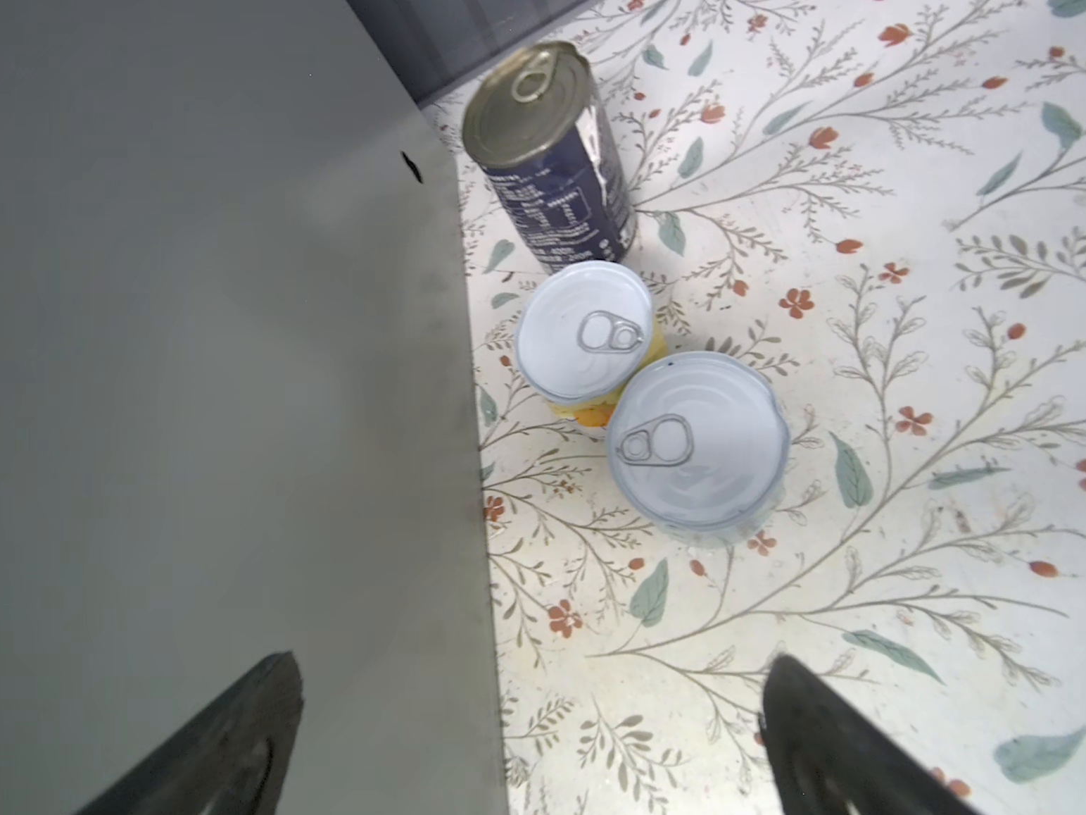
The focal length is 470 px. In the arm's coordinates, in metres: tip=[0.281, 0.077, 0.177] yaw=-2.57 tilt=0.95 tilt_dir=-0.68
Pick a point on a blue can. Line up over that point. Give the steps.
Blue can: at (551, 154)
Spot straight below the gripper: (665, 653)
Gap right in the picture ≈ -0.012 m
Gap up in the picture ≈ 0.215 m
Picture right, in the arm's axes = (cos(yaw), sin(yaw)) = (cos(-2.57), sin(-2.57)) = (-0.841, -0.541)
Picture up, in the arm's axes = (-sin(yaw), cos(yaw)) = (0.541, -0.841)
Move = gap right · picture right + gap up · picture up = -0.012 · (-0.841, -0.541) + 0.215 · (0.541, -0.841) = (0.126, -0.174) m
New position = tip + move = (0.281, 0.077) + (0.126, -0.174) = (0.407, -0.097) m
Length of the move = √(0.126² + (-0.174)²) = 0.215 m
Already lined up (within 0.02 m)? 0.215 ≥ 0.02, so no
